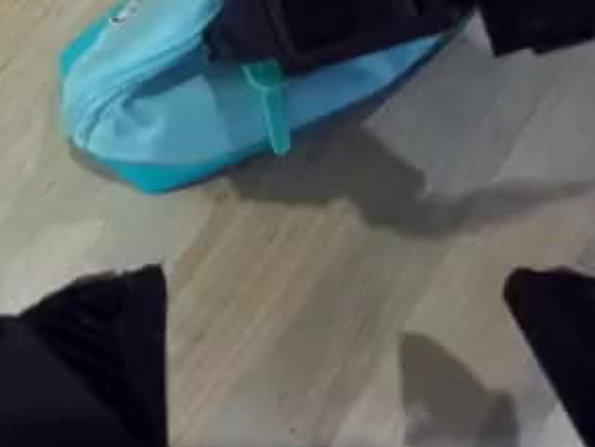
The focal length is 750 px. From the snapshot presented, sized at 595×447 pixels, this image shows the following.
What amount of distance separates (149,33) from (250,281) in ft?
0.365

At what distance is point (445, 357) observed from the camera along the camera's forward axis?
31.6 centimetres

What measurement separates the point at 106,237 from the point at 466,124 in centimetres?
16.8

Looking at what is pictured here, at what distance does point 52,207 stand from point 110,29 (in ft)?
0.274

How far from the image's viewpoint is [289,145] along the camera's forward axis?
0.305m

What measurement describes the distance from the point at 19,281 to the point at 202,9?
13.6cm

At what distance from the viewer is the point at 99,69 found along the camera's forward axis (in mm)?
265

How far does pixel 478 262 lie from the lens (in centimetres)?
33.2

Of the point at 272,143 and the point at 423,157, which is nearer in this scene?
the point at 272,143

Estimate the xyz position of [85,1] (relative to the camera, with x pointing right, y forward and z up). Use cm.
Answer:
(-10.1, 34.7, 10.6)

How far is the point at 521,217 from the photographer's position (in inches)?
13.47

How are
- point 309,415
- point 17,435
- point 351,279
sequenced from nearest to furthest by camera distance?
point 17,435 → point 309,415 → point 351,279

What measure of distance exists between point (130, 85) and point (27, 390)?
0.143 metres

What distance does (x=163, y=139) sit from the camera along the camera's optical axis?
283 mm

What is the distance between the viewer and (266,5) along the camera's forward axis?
215mm

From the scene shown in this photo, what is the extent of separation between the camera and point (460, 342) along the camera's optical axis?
0.319 metres

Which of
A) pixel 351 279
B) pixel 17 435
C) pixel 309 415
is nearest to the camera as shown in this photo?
pixel 17 435

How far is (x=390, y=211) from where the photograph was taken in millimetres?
334

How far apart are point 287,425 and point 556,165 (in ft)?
0.542

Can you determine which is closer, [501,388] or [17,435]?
[17,435]

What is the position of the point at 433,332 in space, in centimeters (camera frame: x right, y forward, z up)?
(5.4, 31.9, -4.4)

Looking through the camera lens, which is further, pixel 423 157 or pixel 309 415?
pixel 423 157

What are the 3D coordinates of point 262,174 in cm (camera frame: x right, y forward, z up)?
(-1.6, 33.1, 2.2)
